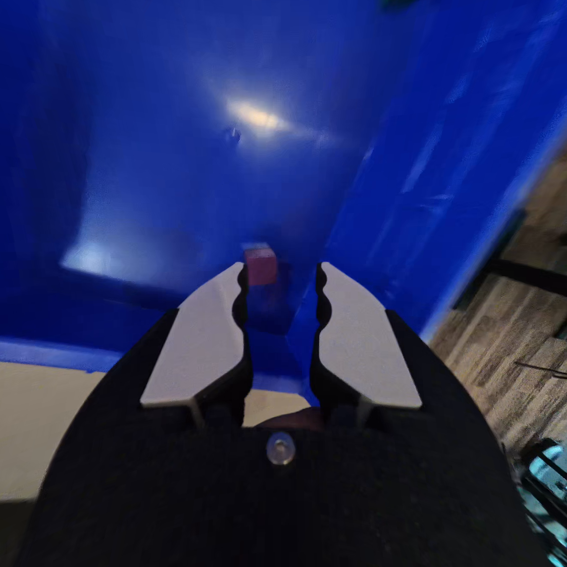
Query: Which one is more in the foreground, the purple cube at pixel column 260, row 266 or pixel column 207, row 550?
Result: Pixel column 207, row 550
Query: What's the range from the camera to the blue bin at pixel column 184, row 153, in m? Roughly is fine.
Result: 0.15 m
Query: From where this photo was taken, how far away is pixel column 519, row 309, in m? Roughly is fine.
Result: 1.46 m
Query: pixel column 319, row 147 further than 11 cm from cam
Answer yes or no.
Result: Yes
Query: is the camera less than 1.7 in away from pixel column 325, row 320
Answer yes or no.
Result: No
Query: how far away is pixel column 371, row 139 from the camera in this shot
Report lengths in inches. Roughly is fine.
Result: 7 in
